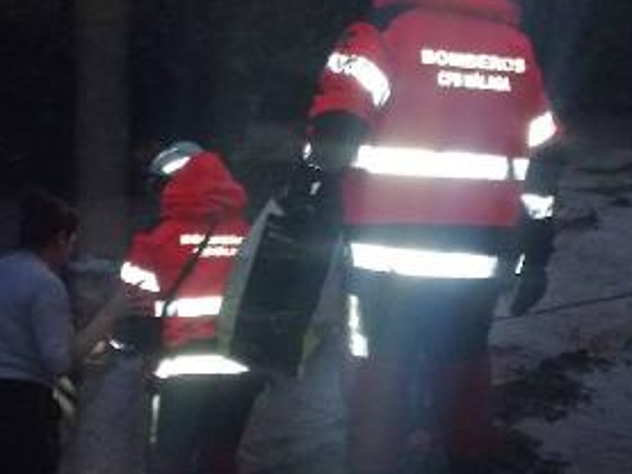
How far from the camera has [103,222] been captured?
12.6m

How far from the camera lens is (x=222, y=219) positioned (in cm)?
428

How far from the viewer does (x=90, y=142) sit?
14.0 m

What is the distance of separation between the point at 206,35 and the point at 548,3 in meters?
12.5

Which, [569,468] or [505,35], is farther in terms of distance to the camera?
[569,468]

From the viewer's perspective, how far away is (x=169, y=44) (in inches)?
576

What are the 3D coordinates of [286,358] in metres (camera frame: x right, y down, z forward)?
(-0.10, 0.41, 3.82)

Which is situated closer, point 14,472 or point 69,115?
point 14,472

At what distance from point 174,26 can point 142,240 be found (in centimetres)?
1105

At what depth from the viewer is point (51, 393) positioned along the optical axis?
408 cm

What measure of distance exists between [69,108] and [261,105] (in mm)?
3696

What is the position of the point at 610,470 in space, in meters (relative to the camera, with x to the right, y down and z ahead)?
(1.23, 0.98, 4.67)

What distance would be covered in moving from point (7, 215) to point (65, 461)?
7.33 meters

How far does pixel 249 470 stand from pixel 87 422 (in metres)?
1.62

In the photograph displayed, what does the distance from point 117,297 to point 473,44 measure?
1.58 metres

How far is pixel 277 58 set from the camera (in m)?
16.8

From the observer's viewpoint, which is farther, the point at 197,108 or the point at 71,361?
the point at 197,108

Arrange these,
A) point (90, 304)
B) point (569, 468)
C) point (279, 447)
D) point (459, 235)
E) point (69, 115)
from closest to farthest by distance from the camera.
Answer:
point (459, 235) < point (569, 468) < point (279, 447) < point (90, 304) < point (69, 115)

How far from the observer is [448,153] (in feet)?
11.9

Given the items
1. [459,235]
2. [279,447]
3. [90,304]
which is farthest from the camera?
[90,304]

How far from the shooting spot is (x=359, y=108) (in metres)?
3.46

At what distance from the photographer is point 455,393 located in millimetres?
3789

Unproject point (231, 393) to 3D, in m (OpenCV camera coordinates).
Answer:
(-0.31, 0.58, 4.26)
